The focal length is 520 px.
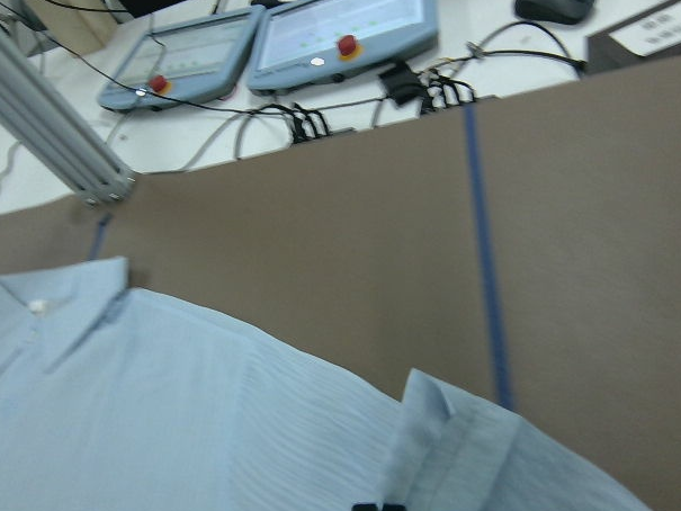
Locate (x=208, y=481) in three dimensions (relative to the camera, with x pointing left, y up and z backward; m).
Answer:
(0.090, -0.154, -0.355)

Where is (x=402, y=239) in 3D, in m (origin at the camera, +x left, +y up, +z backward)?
(-0.050, 0.013, -0.419)

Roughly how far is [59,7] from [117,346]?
0.945m

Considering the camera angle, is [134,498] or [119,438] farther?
[119,438]

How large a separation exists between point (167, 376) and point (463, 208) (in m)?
0.274

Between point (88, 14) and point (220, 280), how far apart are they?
0.948m

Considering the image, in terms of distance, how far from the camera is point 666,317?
1.036 ft

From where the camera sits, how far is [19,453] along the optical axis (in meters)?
0.426

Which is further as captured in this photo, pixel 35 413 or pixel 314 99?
pixel 314 99

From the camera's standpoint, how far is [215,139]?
0.790 metres

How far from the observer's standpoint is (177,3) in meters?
1.130

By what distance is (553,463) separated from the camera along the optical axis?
0.250 meters

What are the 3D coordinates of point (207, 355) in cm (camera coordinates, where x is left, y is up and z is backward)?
(10.7, -8.0, -41.8)

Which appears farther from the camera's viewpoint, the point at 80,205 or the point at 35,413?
the point at 80,205

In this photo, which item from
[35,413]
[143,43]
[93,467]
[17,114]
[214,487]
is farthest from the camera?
[143,43]

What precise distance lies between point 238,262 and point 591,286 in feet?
0.938

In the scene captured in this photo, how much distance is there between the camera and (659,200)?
362 mm

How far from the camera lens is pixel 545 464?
0.819 ft

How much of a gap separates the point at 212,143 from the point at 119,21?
639 mm

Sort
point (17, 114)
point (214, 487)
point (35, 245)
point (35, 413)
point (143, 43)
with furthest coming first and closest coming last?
point (143, 43) → point (35, 245) → point (17, 114) → point (35, 413) → point (214, 487)

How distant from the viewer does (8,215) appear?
656 millimetres

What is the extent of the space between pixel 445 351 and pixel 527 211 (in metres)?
0.129

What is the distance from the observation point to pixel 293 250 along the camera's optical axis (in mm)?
453
